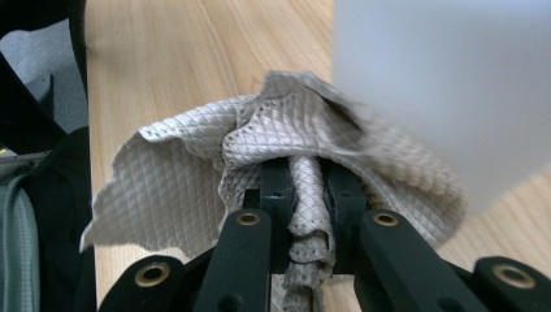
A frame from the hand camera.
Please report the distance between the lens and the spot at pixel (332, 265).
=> About 0.076 metres.
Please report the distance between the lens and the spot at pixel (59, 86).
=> About 1.279 metres.
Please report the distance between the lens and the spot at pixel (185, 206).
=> About 0.105 metres.
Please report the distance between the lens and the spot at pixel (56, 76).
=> About 1.318 metres.
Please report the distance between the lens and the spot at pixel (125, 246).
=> About 0.163 metres.
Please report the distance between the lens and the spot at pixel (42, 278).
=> About 0.201 metres.
